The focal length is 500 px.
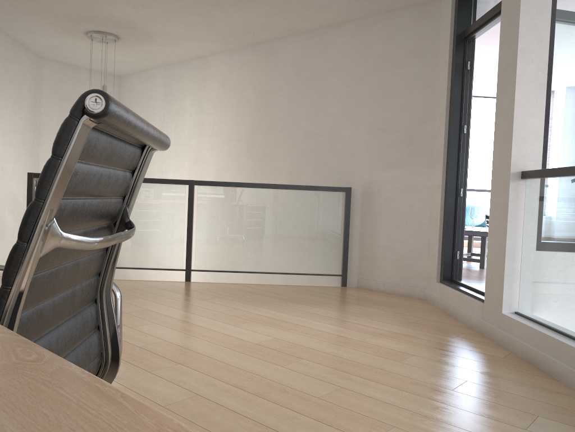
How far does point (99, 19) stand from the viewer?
17.7 feet

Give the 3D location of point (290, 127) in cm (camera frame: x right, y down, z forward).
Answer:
(3, -100, 563)

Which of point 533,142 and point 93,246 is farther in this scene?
point 533,142

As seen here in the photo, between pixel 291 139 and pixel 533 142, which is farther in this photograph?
pixel 291 139

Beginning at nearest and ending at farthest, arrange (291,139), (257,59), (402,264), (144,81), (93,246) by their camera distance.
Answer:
1. (93,246)
2. (402,264)
3. (291,139)
4. (257,59)
5. (144,81)

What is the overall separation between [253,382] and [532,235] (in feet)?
6.22

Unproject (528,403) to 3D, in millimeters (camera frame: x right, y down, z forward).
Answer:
(1071, 834, 2217)

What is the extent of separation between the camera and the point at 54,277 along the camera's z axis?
31.2 inches

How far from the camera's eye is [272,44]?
582cm

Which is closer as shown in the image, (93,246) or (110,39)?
(93,246)

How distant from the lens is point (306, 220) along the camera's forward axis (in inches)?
197

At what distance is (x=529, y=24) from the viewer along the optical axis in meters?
3.10

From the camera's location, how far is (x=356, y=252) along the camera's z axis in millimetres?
5044

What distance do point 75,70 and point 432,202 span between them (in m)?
5.77

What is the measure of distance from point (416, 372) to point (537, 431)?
2.28 feet

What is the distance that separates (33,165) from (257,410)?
6198 millimetres

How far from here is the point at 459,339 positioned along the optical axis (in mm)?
3233

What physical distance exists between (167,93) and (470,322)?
17.6 feet

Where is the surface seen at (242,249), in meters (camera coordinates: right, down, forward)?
(-0.44, 0.33, 4.96)

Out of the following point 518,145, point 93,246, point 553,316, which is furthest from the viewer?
point 518,145

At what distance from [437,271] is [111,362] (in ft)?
11.9

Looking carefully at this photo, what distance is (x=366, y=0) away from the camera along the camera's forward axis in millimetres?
4561

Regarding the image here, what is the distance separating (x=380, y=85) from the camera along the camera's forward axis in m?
4.86
